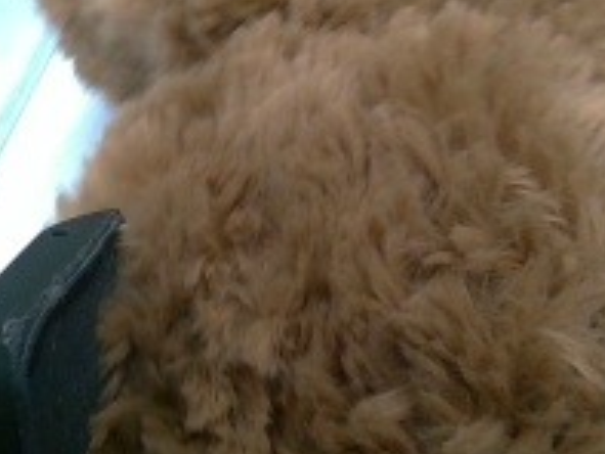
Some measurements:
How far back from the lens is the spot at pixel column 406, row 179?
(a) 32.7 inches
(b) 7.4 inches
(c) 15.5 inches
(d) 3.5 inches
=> d
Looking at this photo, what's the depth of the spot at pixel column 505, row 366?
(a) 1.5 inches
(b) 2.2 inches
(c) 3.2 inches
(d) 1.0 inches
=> c
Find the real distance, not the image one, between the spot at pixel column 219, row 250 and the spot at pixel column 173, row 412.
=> 0.9 inches
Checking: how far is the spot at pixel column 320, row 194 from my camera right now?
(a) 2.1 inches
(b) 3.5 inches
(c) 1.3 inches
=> b
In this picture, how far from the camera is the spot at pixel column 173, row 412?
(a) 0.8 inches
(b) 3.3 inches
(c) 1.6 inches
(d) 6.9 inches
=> b
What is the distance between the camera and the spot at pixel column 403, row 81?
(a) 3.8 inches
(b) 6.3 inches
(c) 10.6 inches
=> a
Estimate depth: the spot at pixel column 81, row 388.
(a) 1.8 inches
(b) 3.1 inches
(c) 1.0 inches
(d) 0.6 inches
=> b
